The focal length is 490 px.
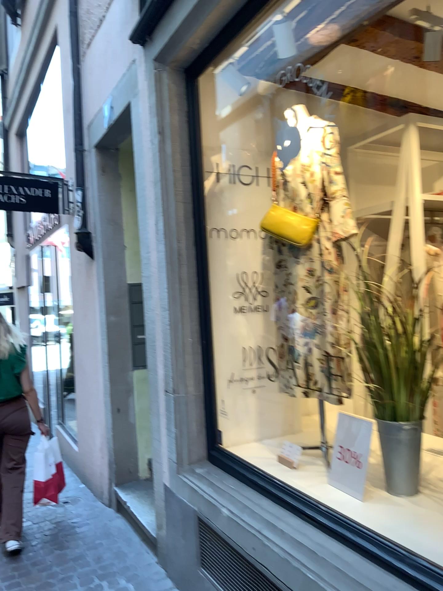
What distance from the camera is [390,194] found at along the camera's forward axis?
356cm

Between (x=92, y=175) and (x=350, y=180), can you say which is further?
(x=92, y=175)

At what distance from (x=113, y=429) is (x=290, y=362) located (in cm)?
195

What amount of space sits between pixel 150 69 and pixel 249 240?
1038 mm

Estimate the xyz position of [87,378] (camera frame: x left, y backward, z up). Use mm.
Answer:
(1124, -4109, -708)

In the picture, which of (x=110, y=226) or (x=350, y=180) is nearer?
(x=350, y=180)

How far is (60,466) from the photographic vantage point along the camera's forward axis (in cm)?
362

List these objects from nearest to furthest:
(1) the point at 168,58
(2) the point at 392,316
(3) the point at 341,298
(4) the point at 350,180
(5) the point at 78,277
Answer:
(2) the point at 392,316, (3) the point at 341,298, (1) the point at 168,58, (4) the point at 350,180, (5) the point at 78,277

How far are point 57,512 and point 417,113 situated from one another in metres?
3.90

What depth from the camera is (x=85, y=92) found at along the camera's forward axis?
3891 millimetres

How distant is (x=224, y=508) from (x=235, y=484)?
133 millimetres

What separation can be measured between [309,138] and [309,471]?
1.51m

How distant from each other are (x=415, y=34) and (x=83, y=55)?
2.53 meters

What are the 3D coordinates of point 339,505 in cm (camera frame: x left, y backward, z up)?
(-43, -182, -78)

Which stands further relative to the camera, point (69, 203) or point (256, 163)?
point (69, 203)

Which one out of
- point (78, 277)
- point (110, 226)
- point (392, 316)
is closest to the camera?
point (392, 316)

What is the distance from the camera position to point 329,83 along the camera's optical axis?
3145 millimetres

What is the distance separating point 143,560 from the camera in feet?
9.64

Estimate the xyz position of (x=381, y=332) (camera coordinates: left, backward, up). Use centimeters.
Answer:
(-64, -199, -16)

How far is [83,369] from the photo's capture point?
4.18 meters

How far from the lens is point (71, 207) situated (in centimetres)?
451

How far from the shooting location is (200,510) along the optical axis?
7.34 ft

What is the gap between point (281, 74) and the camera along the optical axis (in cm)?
236
